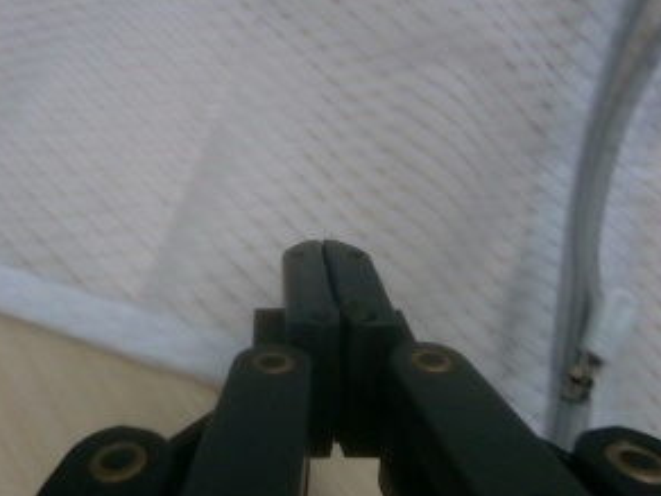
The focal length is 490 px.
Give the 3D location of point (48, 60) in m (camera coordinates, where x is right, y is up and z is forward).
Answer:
(-0.085, 0.057, 0.140)

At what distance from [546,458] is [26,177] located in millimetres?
137

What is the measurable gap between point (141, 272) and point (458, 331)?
0.081m

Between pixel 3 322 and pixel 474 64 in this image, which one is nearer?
pixel 3 322

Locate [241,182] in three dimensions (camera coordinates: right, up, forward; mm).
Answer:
(-26, 19, 139)

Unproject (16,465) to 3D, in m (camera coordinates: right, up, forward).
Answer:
(-0.073, -0.051, 0.108)

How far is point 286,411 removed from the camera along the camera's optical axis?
0.197 feet

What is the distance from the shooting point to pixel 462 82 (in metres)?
0.159

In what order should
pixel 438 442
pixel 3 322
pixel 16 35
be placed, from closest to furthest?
pixel 438 442 → pixel 3 322 → pixel 16 35

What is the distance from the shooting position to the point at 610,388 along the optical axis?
0.118 m

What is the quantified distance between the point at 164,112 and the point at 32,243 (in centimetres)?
5.3

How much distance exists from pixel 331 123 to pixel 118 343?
0.087m

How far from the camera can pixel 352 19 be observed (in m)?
0.160

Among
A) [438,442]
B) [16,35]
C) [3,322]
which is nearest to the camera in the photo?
[438,442]

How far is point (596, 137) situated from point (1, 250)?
0.167 m

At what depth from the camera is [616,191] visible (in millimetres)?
141

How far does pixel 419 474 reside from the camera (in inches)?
2.50

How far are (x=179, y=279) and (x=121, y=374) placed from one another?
0.092 feet

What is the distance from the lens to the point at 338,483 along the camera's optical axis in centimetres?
10.6

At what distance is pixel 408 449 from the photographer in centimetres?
6.7

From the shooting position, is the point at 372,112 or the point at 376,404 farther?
the point at 372,112

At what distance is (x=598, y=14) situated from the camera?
0.169 metres
